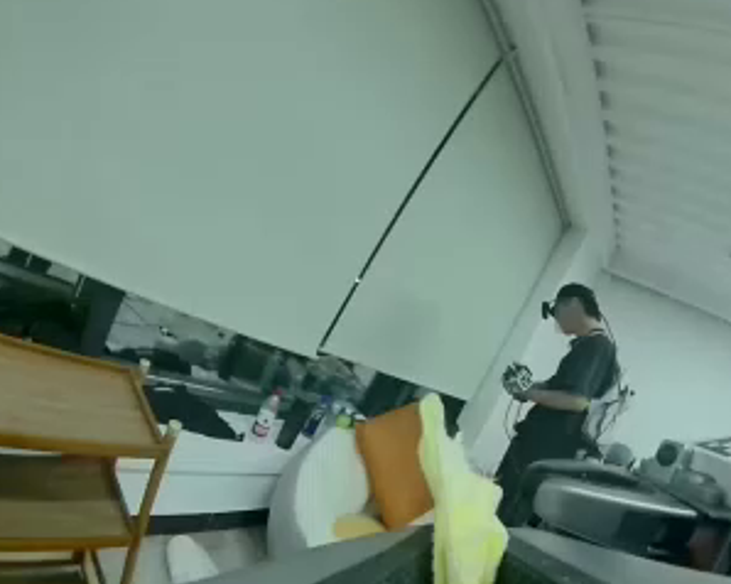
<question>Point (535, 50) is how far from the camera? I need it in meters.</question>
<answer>Maybe 1.638 meters.</answer>
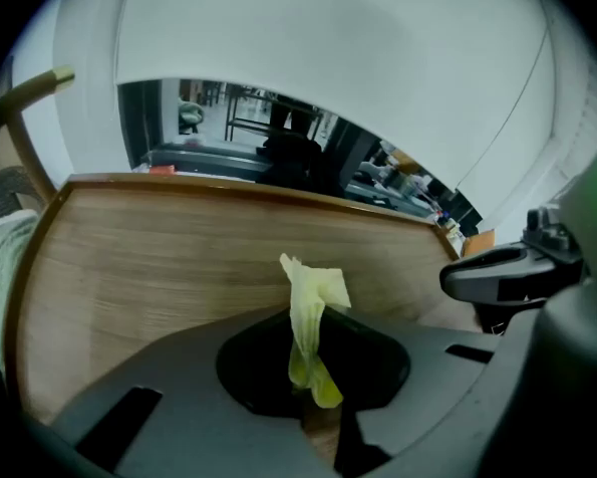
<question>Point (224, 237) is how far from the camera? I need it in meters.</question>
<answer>Maybe 0.116 meters.</answer>
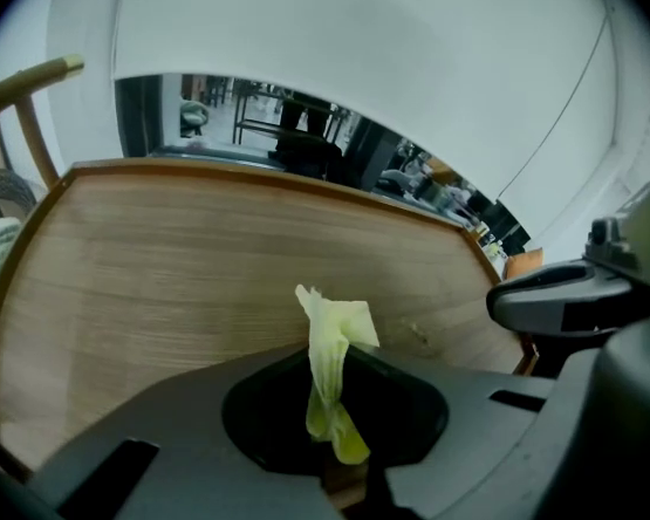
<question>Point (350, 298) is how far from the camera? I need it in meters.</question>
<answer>Maybe 0.137 meters.</answer>
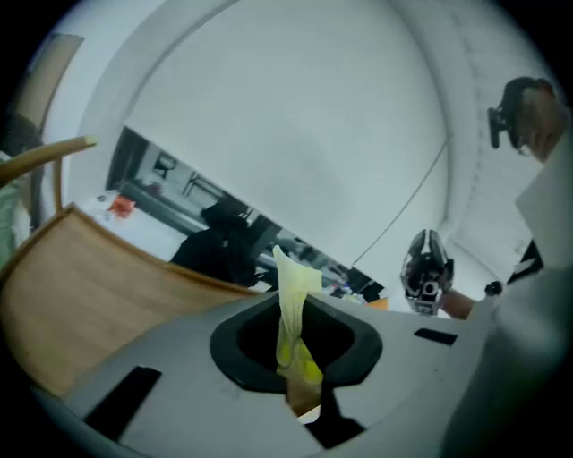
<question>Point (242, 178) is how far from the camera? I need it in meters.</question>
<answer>Maybe 0.524 meters.</answer>
